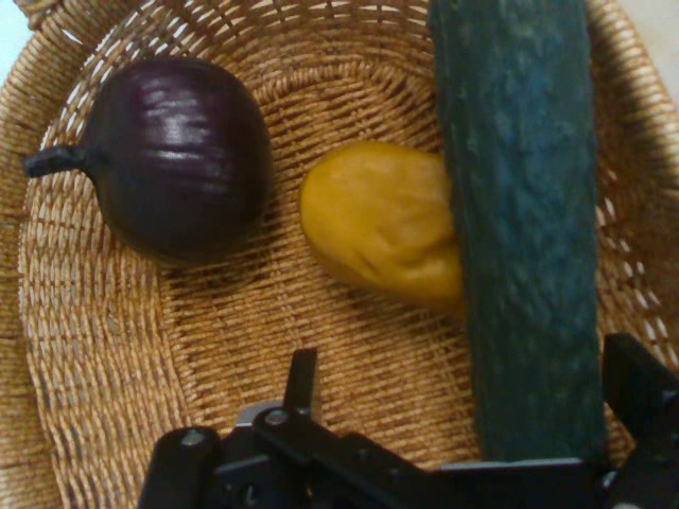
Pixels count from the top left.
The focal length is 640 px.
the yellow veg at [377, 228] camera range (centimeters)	20.7
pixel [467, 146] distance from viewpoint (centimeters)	16.6
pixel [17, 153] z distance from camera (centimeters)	26.3
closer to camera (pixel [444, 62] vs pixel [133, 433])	pixel [444, 62]
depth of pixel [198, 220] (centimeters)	23.7
